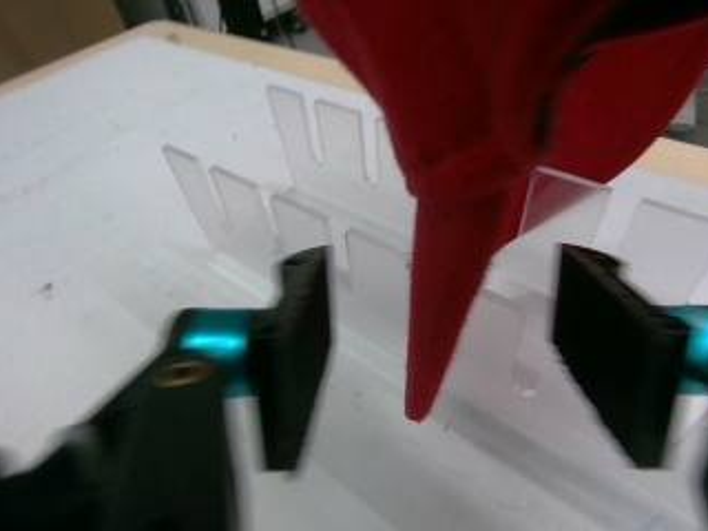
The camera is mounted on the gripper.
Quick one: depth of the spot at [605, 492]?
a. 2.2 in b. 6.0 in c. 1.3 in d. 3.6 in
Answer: b.
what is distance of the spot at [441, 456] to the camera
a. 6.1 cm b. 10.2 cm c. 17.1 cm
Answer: c.
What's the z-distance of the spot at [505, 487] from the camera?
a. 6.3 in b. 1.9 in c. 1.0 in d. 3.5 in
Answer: a.
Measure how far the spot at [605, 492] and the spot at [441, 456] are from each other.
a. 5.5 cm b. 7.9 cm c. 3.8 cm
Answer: a.
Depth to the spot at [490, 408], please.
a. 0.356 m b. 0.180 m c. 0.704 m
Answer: b.
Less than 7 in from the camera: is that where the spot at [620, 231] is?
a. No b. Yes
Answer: a.
